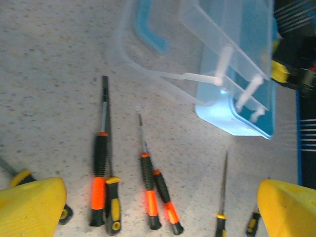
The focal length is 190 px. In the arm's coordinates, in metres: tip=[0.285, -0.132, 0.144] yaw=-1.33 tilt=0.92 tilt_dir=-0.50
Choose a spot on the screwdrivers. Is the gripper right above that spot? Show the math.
Screwdrivers: at (102, 178)
Going straight down, the gripper lands at: (73, 167)
Error right in the image ~ 0.027 m
Error up in the image ~ -0.013 m
Image right, in the arm's axes = (cos(yaw), sin(yaw)) = (cos(-1.33), sin(-1.33)) = (0.238, -0.971)
Image up, in the arm's axes = (-sin(yaw), cos(yaw)) = (0.971, 0.238)
Move = error right * image right + error up * image up = 0.027 * (0.238, -0.971) + (-0.013) * (0.971, 0.238) = (-0.006, -0.029) m
New position = tip + move = (0.285, -0.132) + (-0.006, -0.029) = (0.279, -0.161) m
Length of the move = sqrt((-0.006)**2 + (-0.029)**2) = 0.030 m
Lined up (within 0.02 m)? 0.030 >= 0.02, so no
